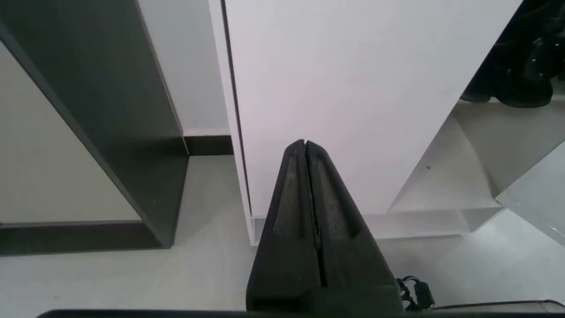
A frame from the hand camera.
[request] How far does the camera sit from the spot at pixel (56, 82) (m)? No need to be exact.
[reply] The depth is 0.25m.
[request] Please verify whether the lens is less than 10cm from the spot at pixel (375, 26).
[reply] Nope
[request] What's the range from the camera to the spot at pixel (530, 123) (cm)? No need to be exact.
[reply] The depth is 41cm.
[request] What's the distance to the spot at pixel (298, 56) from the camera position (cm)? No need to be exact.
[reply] Looks like 23cm.
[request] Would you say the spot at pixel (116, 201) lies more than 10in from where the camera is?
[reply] Yep
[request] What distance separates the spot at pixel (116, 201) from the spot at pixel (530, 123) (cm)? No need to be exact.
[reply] Straight line: 60cm.
